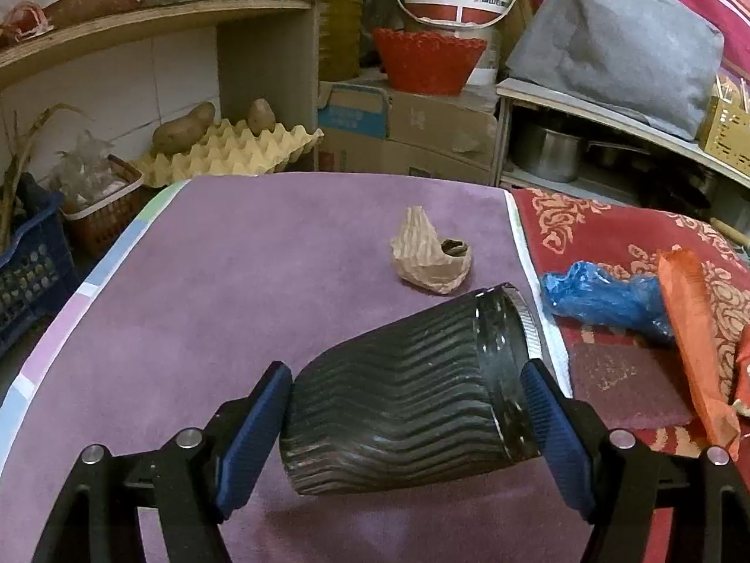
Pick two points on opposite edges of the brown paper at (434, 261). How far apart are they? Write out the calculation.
Actual size ≈ 5.3 cm
Endpoints: (398, 231), (460, 282)
Size in the image = √((460 - 398)² + (282 - 231)²) = 80 px
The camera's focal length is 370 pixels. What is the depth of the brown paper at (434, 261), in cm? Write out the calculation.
Depth = focal length · actual size / size in the image = 370 · 5.3 / 80 = 24.5 cm
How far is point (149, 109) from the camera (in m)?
0.529
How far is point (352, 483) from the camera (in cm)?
9.3
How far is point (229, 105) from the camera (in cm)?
70.3
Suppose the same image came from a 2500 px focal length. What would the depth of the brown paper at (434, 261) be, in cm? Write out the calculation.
Depth = focal length · actual size / size in the image = 2500 · 5.3 / 80 = 165.6 cm
